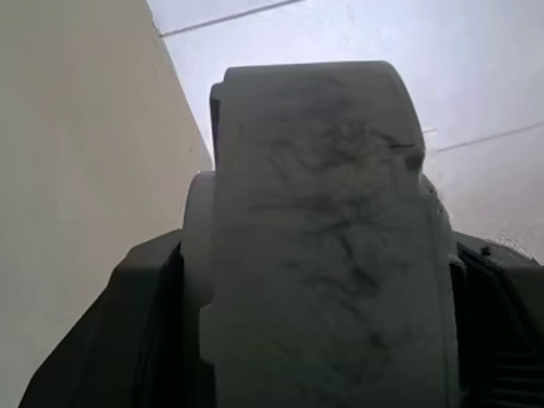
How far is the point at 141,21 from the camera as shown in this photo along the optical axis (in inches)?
25.37

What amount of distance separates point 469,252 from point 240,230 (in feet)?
0.126

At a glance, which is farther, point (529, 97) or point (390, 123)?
point (529, 97)

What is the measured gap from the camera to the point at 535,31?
0.795 metres

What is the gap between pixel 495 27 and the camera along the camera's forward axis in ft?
2.561

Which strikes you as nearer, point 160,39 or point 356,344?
point 356,344

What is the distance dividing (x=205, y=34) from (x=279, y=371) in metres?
0.723

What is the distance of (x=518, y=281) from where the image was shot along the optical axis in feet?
0.260

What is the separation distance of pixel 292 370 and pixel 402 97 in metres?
0.045

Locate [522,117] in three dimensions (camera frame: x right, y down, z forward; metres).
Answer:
(0.379, -0.131, 0.902)

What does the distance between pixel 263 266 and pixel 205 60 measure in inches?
28.87

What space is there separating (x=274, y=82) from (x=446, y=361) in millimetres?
47

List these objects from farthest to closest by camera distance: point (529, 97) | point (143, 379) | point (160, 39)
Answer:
point (529, 97) > point (160, 39) > point (143, 379)

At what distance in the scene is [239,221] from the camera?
0.075 meters

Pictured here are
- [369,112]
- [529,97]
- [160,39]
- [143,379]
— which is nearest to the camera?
[143,379]

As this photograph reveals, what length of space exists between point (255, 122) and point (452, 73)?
0.801m

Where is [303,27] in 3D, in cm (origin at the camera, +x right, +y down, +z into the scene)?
(4.0, -22.9, 75.9)

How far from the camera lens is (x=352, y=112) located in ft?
0.285

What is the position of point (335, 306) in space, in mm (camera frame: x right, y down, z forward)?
(8, 12, 70)

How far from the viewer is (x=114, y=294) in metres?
0.076

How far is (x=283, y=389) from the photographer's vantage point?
0.220 feet

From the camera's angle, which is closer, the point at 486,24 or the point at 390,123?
the point at 390,123

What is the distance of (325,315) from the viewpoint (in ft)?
0.229
